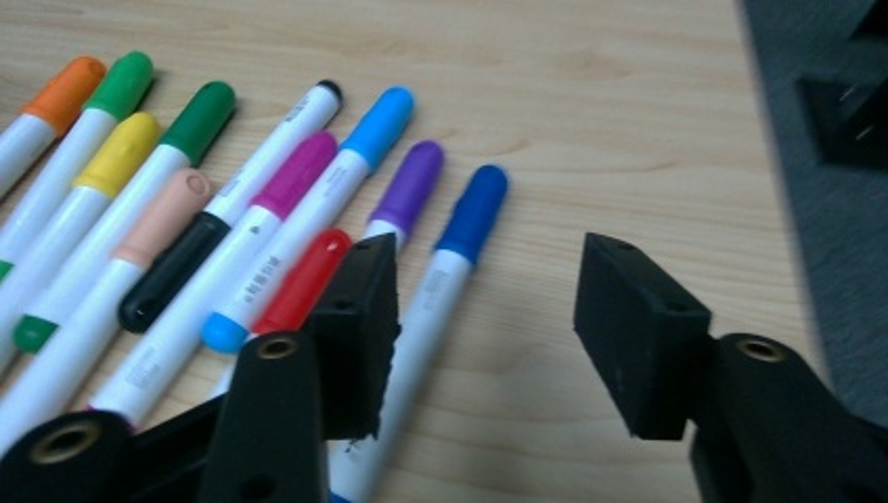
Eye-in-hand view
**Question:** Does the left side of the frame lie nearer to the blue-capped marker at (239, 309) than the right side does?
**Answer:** Yes

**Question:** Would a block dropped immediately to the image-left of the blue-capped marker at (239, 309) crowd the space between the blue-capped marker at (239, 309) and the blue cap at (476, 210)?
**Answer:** No

